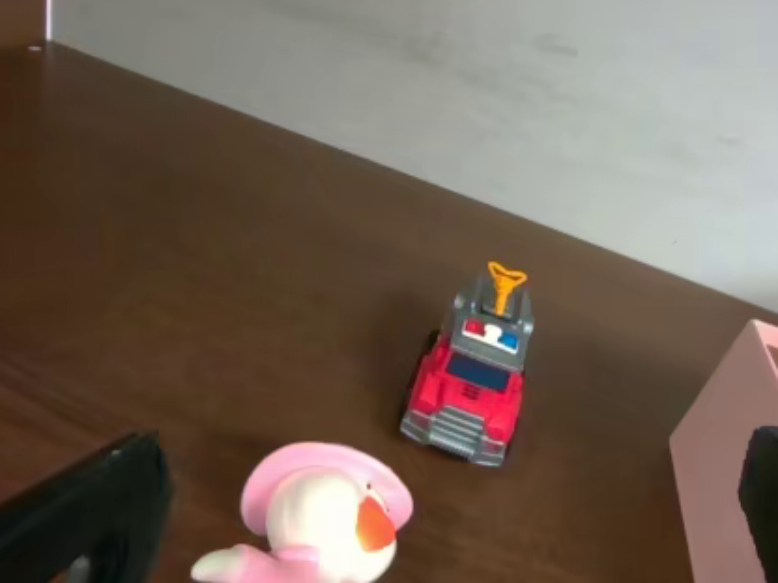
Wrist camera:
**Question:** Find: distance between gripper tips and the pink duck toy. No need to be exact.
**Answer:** 15 cm.

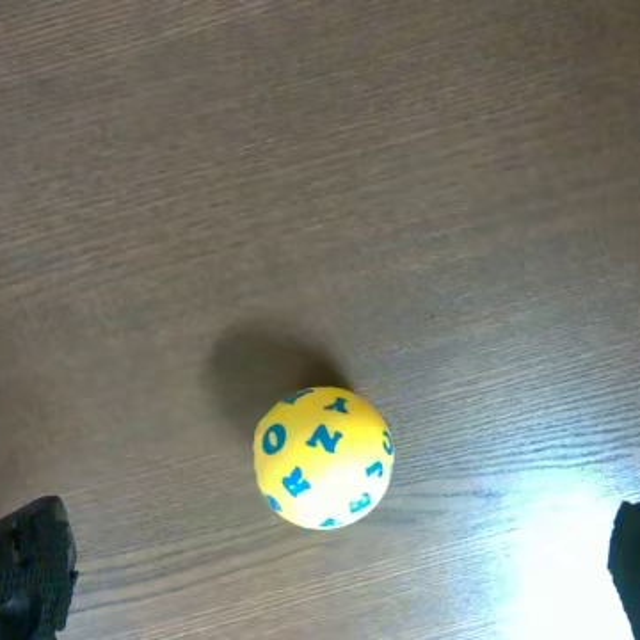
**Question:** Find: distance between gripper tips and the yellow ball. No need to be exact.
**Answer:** 15 cm.

